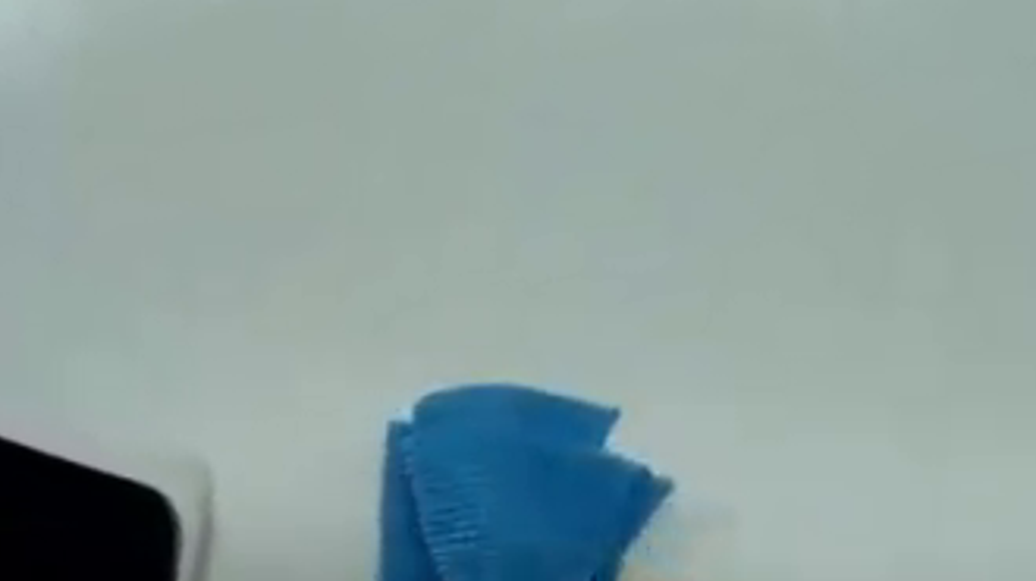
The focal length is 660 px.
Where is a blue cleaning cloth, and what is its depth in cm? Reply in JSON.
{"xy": [513, 513], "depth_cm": 10.3}
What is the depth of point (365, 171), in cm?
21.6
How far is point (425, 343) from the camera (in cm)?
18.8
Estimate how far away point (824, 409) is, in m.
0.159
